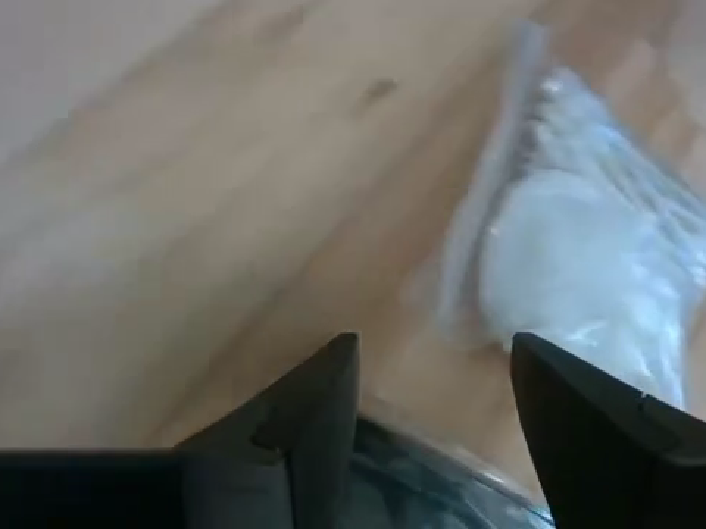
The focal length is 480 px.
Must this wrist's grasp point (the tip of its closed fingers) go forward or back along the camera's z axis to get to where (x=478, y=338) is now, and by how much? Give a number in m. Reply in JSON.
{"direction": "forward", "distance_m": 0.024}

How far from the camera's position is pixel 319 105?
0.391 feet

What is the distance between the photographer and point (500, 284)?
12.4 cm

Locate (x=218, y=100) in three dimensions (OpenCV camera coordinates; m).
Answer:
(-0.030, -0.037, 0.111)

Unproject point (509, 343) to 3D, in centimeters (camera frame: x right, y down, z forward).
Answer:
(4.3, 2.1, 12.5)

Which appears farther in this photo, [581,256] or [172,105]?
[581,256]

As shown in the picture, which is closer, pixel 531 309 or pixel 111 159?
pixel 111 159

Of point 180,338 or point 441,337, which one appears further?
point 441,337

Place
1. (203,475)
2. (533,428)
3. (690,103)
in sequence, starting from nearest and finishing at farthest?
(203,475) < (533,428) < (690,103)

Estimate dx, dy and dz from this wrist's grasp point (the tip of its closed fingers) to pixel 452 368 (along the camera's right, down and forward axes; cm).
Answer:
(0.6, 0.8, 2.0)

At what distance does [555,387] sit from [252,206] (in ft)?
0.245

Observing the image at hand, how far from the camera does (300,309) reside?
11.4cm

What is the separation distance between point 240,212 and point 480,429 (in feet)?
0.283

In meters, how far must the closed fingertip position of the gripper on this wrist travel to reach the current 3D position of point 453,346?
0.022

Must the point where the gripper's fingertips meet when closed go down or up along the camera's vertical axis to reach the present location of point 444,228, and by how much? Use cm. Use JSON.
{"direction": "up", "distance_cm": 3.0}

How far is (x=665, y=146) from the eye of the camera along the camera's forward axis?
0.166 meters

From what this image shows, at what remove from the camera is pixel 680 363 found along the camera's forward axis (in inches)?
5.79

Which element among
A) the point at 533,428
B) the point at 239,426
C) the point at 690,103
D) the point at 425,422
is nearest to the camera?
the point at 239,426

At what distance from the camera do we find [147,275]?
10.3 centimetres

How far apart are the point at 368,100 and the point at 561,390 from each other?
0.085m

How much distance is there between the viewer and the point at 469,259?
0.131 m

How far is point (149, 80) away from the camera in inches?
4.17

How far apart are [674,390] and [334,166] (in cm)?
12.7

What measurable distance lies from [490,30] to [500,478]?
131mm

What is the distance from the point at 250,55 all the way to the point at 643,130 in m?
0.137

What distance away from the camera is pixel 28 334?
0.313 feet

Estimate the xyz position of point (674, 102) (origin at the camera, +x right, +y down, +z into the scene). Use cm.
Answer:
(12.3, -6.2, 17.0)
